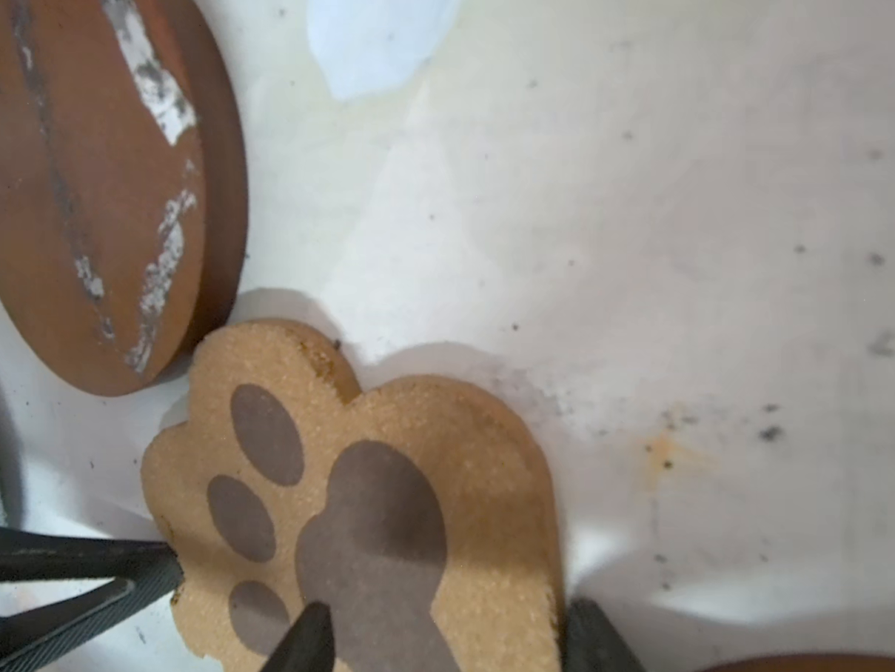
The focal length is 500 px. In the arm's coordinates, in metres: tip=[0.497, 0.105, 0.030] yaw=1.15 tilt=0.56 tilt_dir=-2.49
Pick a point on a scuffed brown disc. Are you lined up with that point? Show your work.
Scuffed brown disc: pixel (93, 98)
Where the gripper would land: (455, 610)
Error right in the picture ~ -0.092 m
Error up in the picture ~ 0.098 m
Picture right, in the arm's axes = (cos(yaw), sin(yaw)) = (cos(1.15), sin(1.15)) = (0.408, 0.913)
Picture up, in the arm's axes = (-sin(yaw), cos(yaw)) = (-0.913, 0.408)
Move = error right * picture right + error up * picture up = -0.092 * (0.408, 0.913) + 0.098 * (-0.913, 0.408) = (-0.127, -0.044) m
New position = tip + move = (0.497, 0.105) + (-0.127, -0.044) = (0.370, 0.061) m
Length of the move = sqrt((-0.127)**2 + (-0.044)**2) = 0.134 m
Lined up (within 0.02 m)? 0.134 >= 0.02, so no
